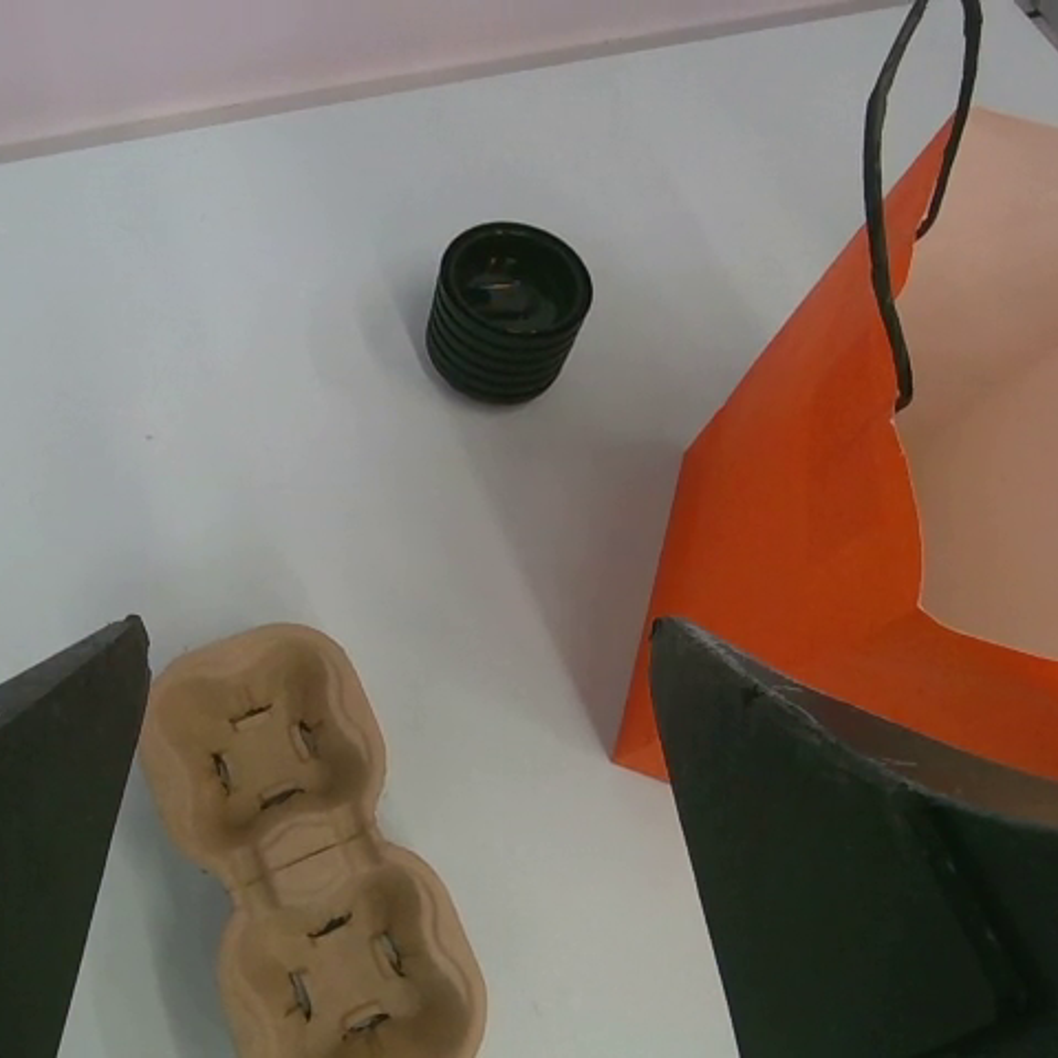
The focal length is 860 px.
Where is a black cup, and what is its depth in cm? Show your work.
Location: (512, 303)
Endpoints: (466, 392), (539, 229)
Span in pixels = √((539 − 466)² + (392 − 229)²) = 179 px
True span ≈ 10.7 cm
Depth = focal length × true span ÷ span in pixels = 860 × 10.7 ÷ 179 = 51.4 cm
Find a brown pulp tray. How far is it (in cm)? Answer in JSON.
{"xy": [344, 948], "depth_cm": 39.8}
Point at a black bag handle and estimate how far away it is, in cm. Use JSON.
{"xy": [878, 241], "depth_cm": 25.3}
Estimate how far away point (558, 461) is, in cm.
53.9
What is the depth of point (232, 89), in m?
0.631
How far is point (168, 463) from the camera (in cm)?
51.2
